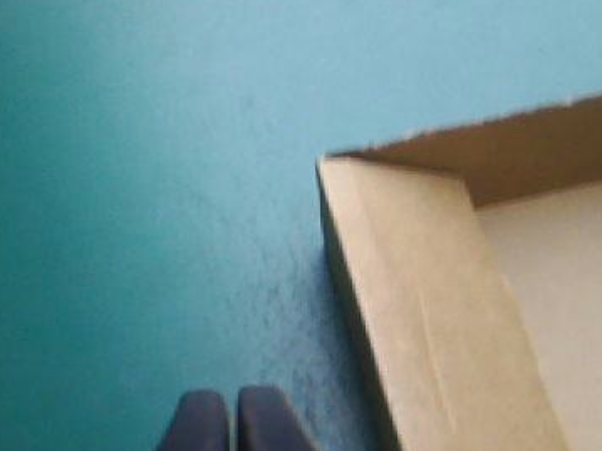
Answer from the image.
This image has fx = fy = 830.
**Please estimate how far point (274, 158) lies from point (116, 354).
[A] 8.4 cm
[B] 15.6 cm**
B

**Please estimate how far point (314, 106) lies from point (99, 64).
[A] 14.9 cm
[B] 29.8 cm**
A

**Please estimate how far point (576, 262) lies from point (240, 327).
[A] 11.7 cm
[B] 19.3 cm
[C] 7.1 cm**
B

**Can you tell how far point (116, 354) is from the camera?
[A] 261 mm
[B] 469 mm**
B

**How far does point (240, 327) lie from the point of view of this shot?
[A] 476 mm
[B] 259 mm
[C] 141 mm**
A

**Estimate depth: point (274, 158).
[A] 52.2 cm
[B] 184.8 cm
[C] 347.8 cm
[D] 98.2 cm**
A

